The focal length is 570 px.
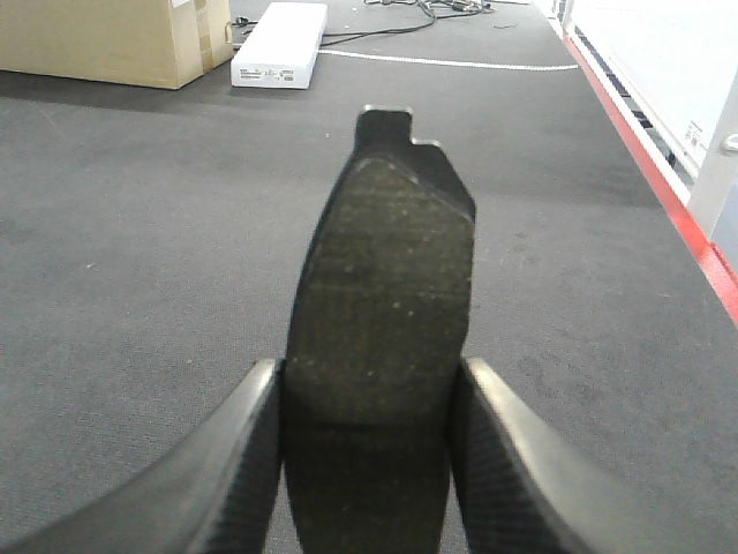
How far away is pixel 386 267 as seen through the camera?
0.115 metres

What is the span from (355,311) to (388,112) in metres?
0.041

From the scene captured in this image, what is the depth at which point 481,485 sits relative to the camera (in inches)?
3.82

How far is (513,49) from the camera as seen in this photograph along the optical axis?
1.356m

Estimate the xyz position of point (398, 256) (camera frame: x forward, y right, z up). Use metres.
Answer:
(0.115, 0.006, 0.000)

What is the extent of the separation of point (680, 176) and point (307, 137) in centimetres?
53.2

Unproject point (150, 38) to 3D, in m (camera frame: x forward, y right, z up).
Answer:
(0.971, -0.370, 0.373)

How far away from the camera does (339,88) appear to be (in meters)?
1.067

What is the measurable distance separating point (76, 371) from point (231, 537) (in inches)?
16.80

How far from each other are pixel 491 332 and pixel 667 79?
2.088 ft

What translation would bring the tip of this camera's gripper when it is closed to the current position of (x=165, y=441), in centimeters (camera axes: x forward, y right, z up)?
(27.0, -13.9, -9.5)

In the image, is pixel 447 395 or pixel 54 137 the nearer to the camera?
pixel 447 395

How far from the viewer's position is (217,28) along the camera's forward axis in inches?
44.00

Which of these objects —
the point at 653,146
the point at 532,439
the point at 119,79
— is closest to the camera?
the point at 532,439

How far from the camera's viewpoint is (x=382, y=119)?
11.4cm

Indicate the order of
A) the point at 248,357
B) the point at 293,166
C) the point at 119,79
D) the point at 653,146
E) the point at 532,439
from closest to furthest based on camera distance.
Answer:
the point at 532,439
the point at 248,357
the point at 293,166
the point at 653,146
the point at 119,79

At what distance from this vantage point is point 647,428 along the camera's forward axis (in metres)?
0.415

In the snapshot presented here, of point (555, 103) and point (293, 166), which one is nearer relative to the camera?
point (293, 166)

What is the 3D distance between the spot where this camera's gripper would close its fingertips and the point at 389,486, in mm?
19

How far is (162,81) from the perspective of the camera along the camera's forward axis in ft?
3.303

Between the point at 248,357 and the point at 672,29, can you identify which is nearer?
the point at 248,357

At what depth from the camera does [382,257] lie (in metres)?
0.115

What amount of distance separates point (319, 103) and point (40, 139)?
1.421 ft

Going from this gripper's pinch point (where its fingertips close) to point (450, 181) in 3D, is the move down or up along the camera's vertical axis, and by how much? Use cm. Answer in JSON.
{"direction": "up", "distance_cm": 4.6}

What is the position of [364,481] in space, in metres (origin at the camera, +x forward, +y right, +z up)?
(0.121, -0.001, -0.047)

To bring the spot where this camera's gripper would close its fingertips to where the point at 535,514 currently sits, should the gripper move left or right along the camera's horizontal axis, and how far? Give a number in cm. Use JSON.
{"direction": "right", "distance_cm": 2.0}

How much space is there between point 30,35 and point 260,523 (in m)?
1.168
